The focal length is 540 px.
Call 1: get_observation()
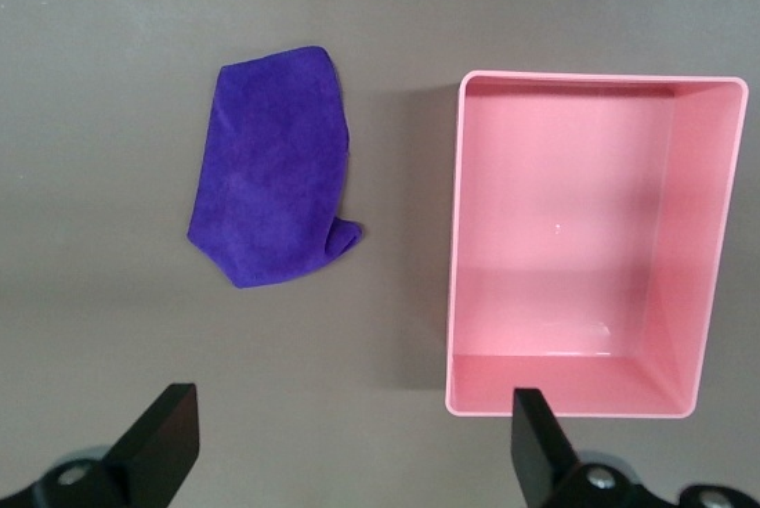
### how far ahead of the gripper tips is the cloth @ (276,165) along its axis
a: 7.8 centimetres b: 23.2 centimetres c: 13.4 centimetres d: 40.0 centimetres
d

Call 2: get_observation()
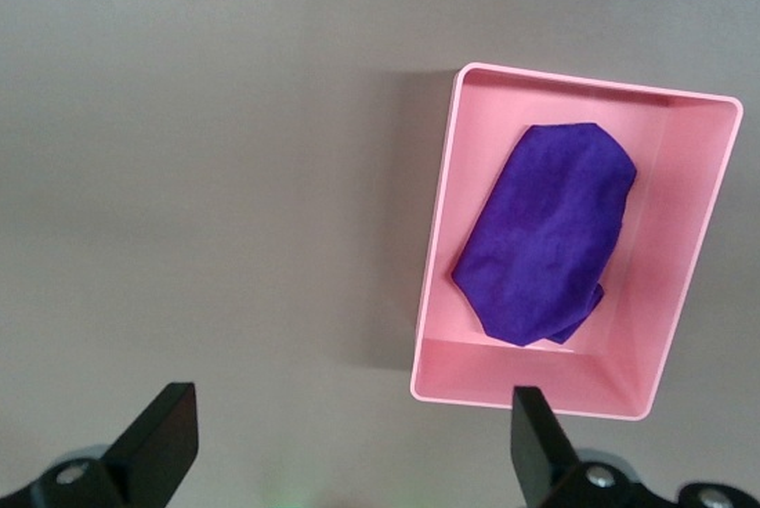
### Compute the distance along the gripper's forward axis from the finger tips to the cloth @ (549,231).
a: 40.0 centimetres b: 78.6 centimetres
a

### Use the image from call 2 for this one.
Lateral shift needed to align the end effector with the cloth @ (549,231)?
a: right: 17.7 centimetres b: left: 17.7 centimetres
a

